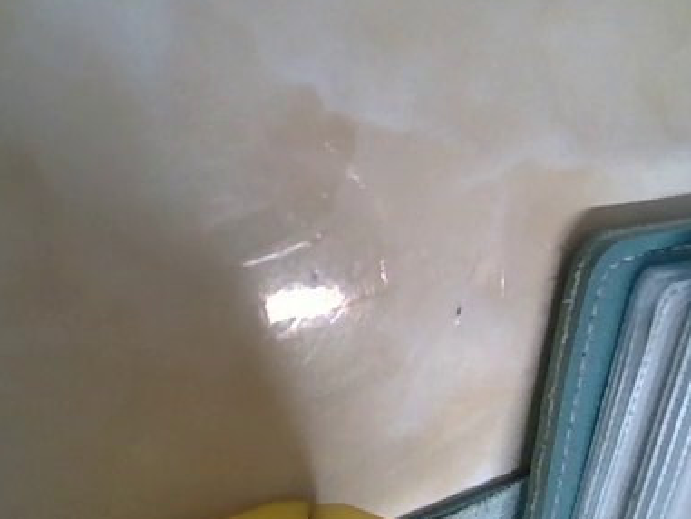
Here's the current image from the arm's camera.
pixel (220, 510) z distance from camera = 84 mm
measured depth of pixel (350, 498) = 96 mm
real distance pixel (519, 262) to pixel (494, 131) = 20 mm
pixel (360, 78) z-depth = 72 mm
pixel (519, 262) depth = 95 mm
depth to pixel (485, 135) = 83 mm
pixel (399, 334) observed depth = 89 mm
